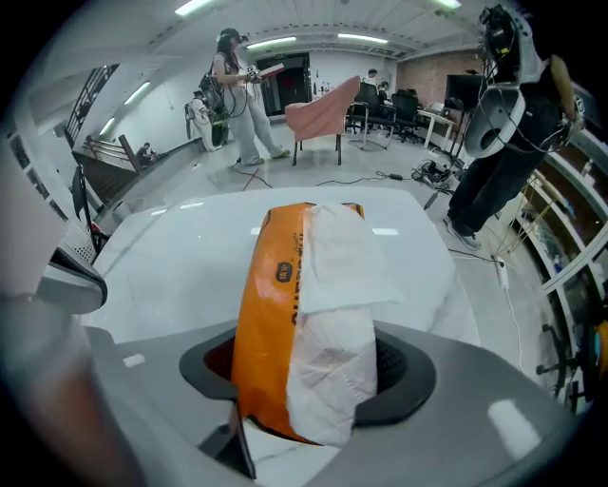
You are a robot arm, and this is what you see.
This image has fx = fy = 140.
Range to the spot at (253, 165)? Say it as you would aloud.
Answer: One hundred fifty-four centimetres
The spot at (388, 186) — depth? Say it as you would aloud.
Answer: One hundred six centimetres
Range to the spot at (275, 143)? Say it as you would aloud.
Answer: One hundred forty-two centimetres
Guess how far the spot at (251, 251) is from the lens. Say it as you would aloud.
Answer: Twenty centimetres
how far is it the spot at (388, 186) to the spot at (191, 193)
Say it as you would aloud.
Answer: Two hundred one centimetres
